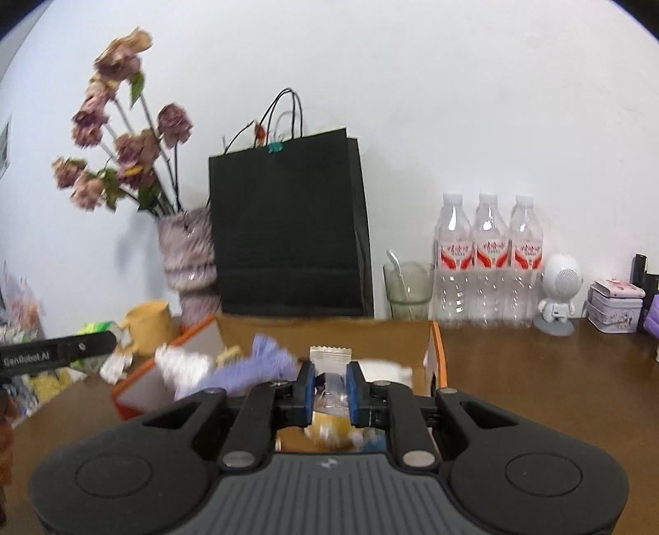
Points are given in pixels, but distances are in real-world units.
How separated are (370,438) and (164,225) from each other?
48.7 centimetres

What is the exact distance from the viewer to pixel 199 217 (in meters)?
0.512

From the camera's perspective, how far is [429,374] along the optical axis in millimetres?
342

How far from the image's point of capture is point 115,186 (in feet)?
1.481

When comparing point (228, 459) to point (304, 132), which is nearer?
point (228, 459)

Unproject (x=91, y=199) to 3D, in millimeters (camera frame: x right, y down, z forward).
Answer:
(-425, -172, 404)

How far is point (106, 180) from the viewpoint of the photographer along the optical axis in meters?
0.435

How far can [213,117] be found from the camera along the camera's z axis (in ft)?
1.733

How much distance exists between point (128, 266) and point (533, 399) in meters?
0.954

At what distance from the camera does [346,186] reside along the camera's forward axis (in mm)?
398

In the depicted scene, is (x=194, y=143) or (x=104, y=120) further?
(x=194, y=143)

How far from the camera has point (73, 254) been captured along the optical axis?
0.807 metres

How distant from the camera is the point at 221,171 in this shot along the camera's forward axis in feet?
1.503

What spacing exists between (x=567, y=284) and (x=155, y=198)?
0.741m

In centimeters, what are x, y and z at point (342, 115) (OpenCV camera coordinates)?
(2.2, -31.7, 47.2)

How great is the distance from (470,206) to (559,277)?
0.196 m

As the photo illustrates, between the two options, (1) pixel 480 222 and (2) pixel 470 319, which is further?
(2) pixel 470 319

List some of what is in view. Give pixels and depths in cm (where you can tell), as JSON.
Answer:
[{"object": "small clear sachet", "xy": [331, 358]}, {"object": "cardboard box", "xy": [437, 347], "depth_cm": 30.9}]
